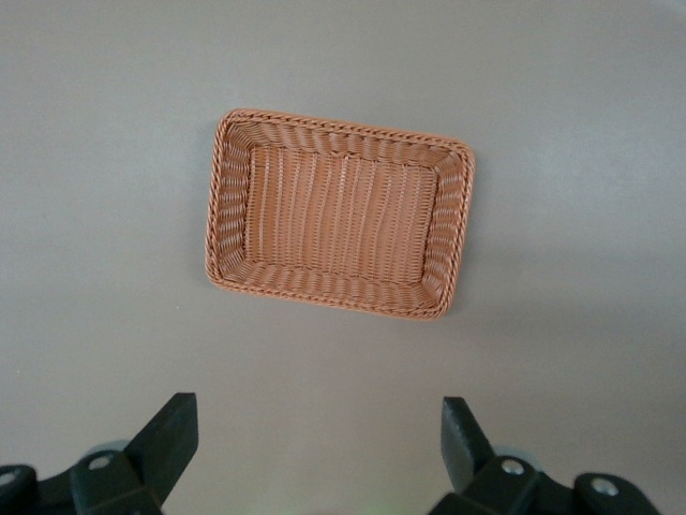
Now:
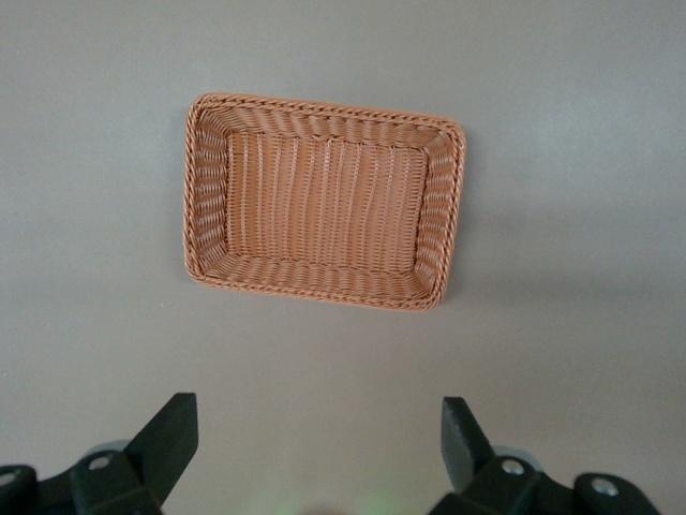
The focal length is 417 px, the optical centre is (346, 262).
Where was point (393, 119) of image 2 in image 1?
[408, 139]
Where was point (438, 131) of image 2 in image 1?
[449, 151]
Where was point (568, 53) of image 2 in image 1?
[569, 85]
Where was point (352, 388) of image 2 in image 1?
[358, 395]
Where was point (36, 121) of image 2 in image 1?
[71, 129]
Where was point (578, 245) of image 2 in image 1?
[577, 263]
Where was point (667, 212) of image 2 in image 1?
[660, 235]
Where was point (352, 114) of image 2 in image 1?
[369, 133]
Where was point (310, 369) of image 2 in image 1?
[318, 375]
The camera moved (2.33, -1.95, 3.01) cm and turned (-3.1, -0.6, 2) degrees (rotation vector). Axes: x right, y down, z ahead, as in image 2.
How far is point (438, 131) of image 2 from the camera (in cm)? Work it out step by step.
In image 1: (449, 151)
Lens distortion: small
Without the rotation = (449, 151) rotated by (3.1, 0.6, -2) degrees = (451, 122)
Disparity in x = 451 - 438 = 13 px
Pixels from centre = 451 - 346 = 105 px
Depth = (focal length * move right - pixels from centre * move ahead) / disparity = (417 * 2.33 - 105 * 3.01) / 13 = (971.61 - 316.05) / 13 = 655.56 / 13 = 50.4 cm
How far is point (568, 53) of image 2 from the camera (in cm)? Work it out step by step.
In image 1: (569, 85)
Lens distortion: small
Without the rotation = (569, 85) rotated by (3.1, 0.6, -2) degrees = (574, 49)
Disparity in x = 574 - 568 = 6 px, too small to triangulate
Depth ≈ 53.1 cm
